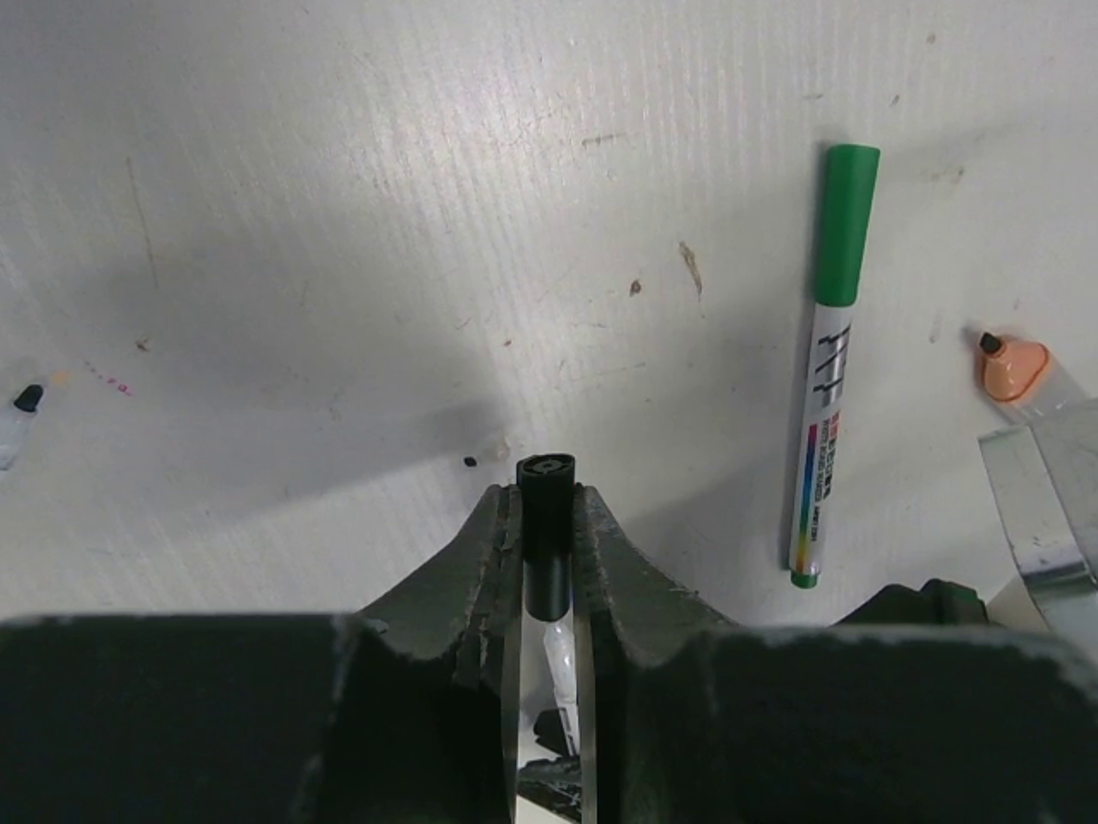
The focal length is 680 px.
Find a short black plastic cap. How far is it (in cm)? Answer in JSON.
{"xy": [544, 472], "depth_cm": 13.3}
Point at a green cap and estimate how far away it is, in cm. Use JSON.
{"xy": [846, 227], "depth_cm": 17.3}
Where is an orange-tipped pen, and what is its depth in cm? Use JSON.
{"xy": [1011, 369], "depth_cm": 21.8}
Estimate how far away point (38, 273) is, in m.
0.122
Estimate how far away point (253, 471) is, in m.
0.151
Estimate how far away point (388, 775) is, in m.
0.044
